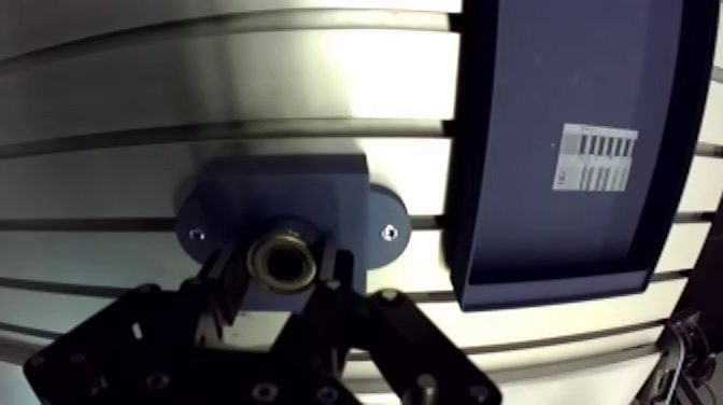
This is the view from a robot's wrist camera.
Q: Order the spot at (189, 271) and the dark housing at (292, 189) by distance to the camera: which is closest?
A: The dark housing at (292, 189)
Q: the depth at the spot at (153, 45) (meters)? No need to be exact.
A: About 0.16 meters
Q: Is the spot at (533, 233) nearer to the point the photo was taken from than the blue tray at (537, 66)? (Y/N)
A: N
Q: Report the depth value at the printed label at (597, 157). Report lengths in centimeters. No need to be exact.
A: About 19 centimeters
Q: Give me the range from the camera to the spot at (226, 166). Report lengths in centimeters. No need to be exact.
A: About 17 centimeters
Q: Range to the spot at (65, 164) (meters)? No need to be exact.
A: About 0.18 meters
